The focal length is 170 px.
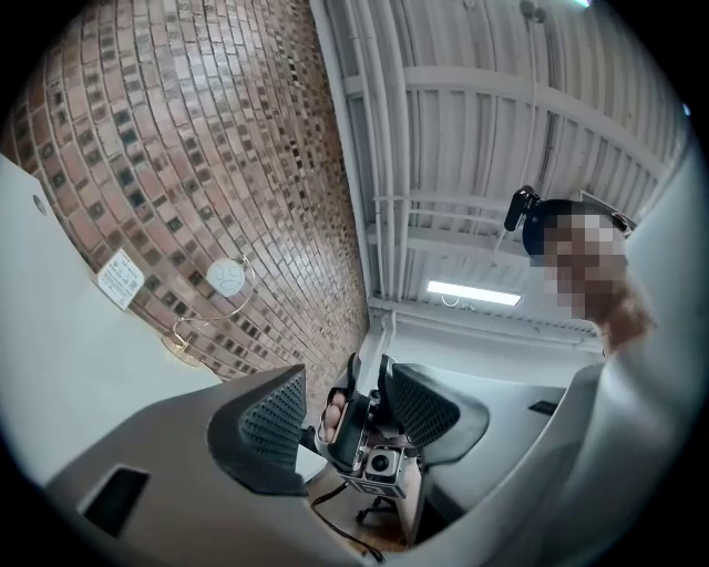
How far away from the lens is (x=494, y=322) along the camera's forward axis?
2339 mm

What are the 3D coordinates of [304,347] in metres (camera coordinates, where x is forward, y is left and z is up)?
(1.323, 0.384, -0.554)

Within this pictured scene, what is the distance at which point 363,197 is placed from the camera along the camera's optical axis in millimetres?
1644

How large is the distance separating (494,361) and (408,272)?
2.492 meters

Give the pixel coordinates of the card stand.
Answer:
(119,277)

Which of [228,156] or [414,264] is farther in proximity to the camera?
[414,264]

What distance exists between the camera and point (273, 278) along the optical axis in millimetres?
861

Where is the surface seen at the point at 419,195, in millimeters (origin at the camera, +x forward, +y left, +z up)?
(1460, -672, 834)

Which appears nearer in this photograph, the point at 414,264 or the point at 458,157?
the point at 458,157

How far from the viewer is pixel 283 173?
71.7cm

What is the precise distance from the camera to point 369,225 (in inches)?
84.85

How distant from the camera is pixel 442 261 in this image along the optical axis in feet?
7.451

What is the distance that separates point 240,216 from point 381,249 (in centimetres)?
169.3

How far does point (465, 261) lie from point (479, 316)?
121.9 cm

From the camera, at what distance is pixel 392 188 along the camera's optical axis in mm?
1441

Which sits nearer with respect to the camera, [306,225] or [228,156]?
[228,156]

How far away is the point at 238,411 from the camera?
2.02 inches

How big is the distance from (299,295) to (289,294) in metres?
0.106
